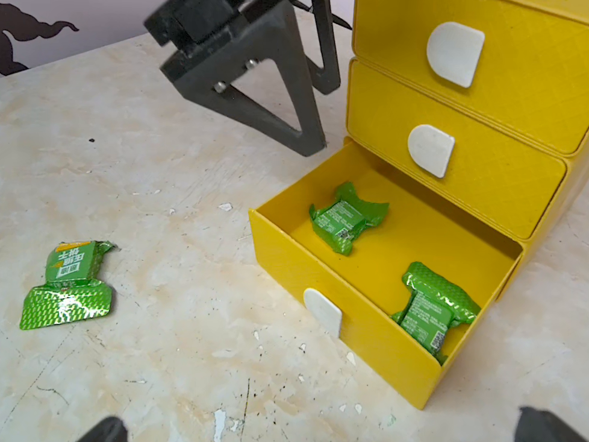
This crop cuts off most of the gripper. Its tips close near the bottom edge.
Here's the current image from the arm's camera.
Question: For the drawer located at (502, 177), what's the left/right correction for the gripper, in cm?
Answer: Right: 12.6 cm

Question: Distance from the jaw tips to the drawer located at (502, 177) along the approach axis, in cm?
Answer: ~20.9 cm

